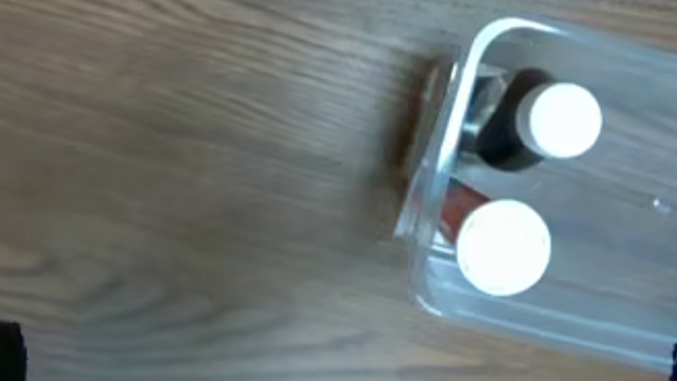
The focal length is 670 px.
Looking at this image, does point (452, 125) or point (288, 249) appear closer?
point (452, 125)

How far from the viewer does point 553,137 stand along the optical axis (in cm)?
26.3

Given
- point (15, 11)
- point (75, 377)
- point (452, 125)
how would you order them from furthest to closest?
point (75, 377) > point (15, 11) > point (452, 125)

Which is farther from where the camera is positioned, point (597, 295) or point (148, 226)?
point (597, 295)

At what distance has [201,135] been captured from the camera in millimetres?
367

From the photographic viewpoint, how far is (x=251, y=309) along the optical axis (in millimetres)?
382

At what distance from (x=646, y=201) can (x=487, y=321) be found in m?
0.117

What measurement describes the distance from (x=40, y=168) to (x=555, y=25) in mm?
295

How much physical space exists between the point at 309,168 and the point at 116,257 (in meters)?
0.115

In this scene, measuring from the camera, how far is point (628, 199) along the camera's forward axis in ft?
1.285

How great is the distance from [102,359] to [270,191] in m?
0.129

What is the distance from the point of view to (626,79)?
0.382 metres

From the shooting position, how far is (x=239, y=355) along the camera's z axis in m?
0.385

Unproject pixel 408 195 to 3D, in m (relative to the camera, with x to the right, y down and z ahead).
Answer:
(0.040, 0.002, 0.380)

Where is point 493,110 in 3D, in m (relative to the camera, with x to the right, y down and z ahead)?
(0.072, -0.037, 0.309)

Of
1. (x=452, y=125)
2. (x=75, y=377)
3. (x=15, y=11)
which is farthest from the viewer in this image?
(x=75, y=377)

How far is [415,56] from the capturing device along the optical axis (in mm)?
370

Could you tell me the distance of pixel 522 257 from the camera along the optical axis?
9.58 inches

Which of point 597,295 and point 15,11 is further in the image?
point 597,295

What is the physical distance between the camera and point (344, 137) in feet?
1.224

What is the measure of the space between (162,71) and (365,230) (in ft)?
0.465

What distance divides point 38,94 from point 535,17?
10.85 inches

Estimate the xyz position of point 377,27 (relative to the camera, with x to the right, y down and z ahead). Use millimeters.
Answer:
(22, -90, 366)
